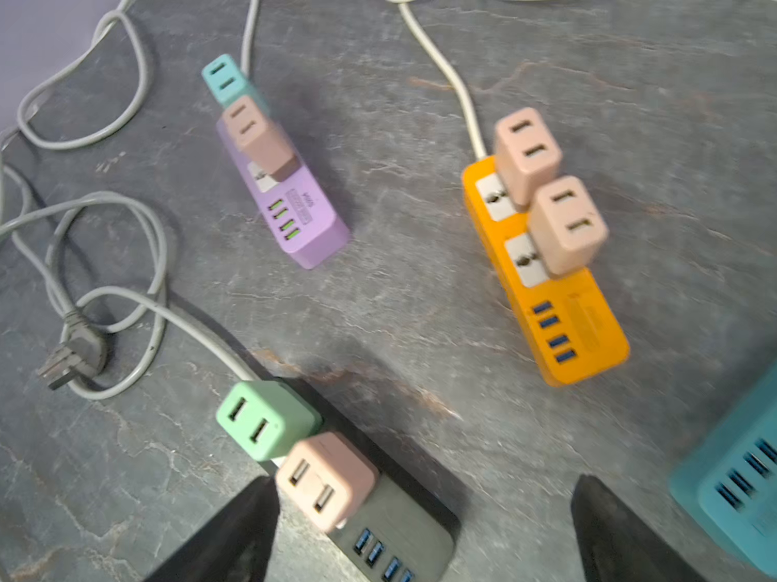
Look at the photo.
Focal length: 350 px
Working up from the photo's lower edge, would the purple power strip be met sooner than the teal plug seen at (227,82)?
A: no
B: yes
B
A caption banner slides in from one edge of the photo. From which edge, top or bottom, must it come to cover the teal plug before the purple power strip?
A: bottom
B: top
B
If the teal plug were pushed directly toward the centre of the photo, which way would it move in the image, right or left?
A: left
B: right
B
